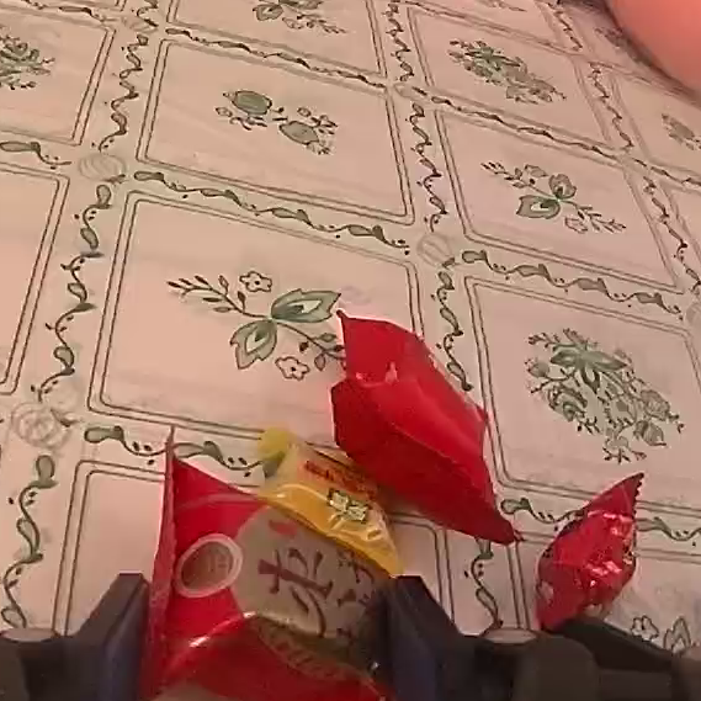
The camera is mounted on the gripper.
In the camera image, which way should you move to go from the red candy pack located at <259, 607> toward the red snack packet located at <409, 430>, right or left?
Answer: right
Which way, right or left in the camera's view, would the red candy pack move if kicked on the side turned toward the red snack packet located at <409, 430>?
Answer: left
